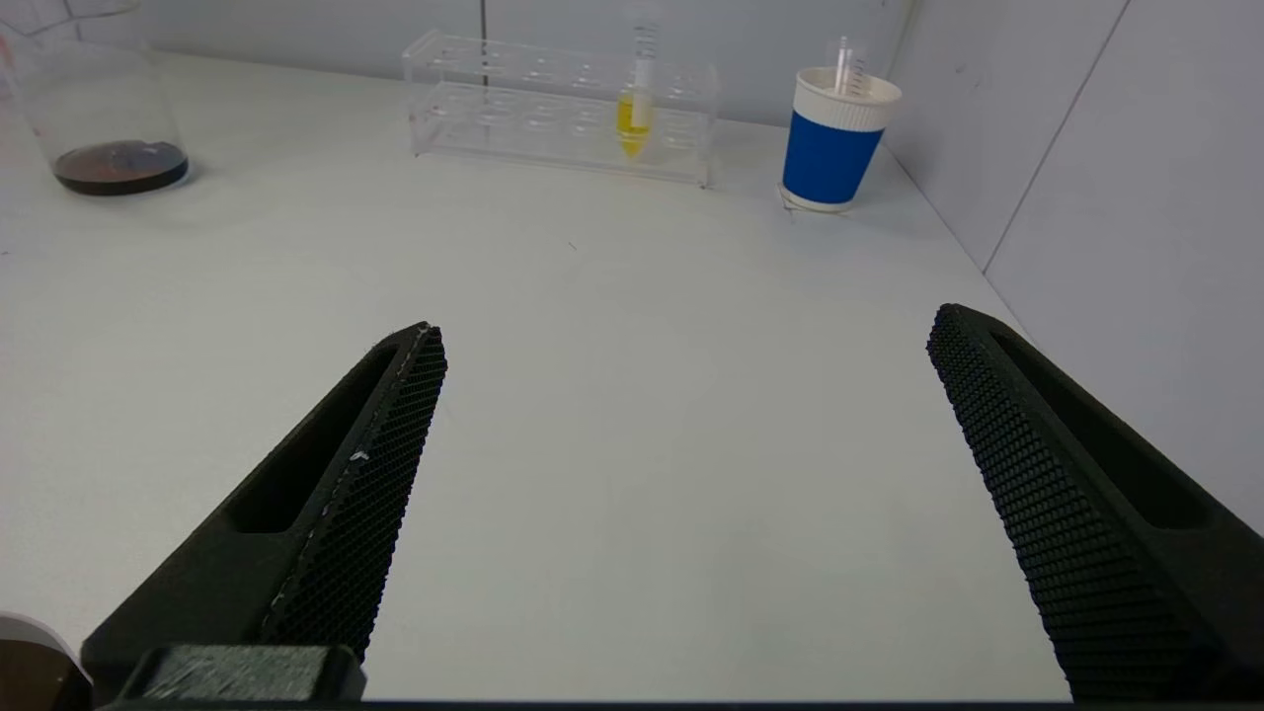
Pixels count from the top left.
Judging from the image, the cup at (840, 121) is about 89 mm long.
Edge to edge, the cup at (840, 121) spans 63 mm.
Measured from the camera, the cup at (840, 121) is 456 mm away.
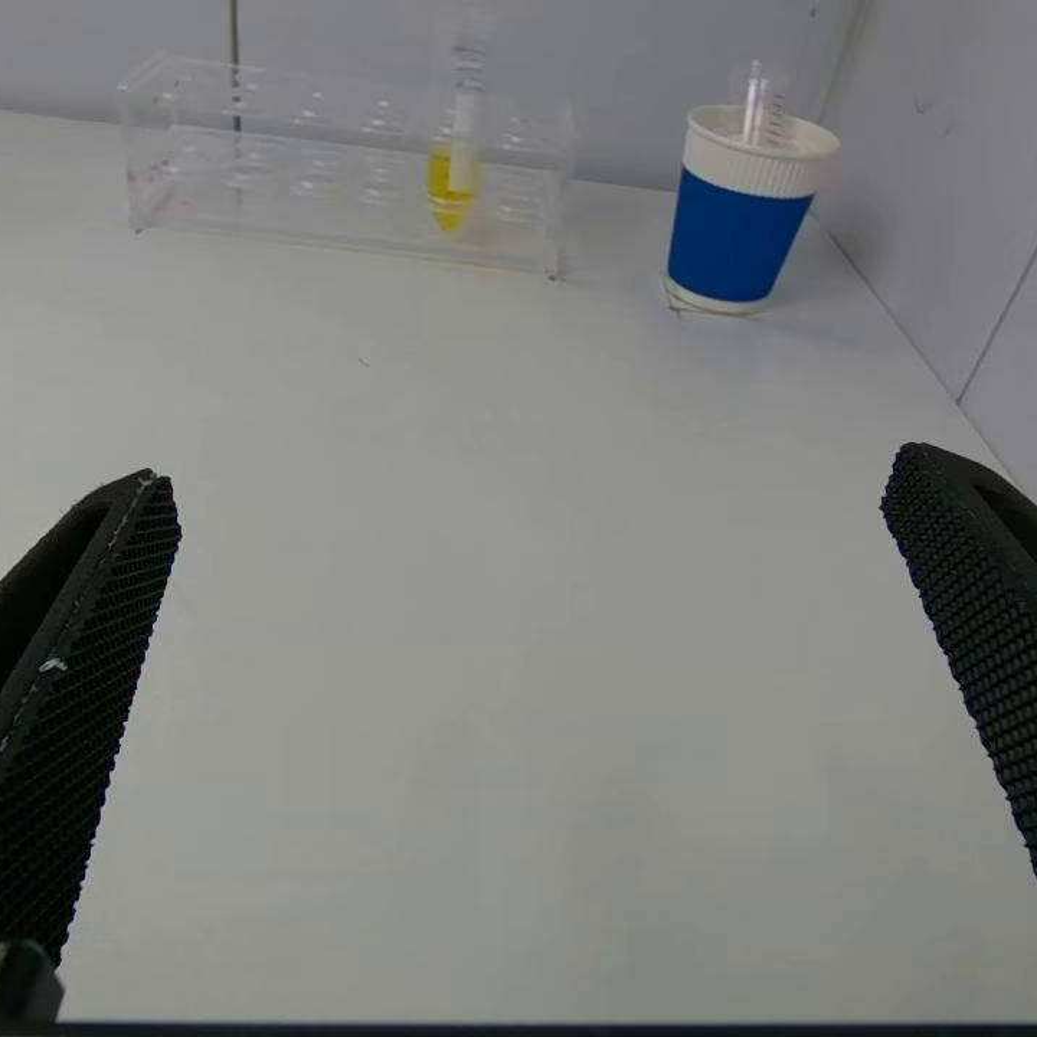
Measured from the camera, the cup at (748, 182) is 460 mm away.
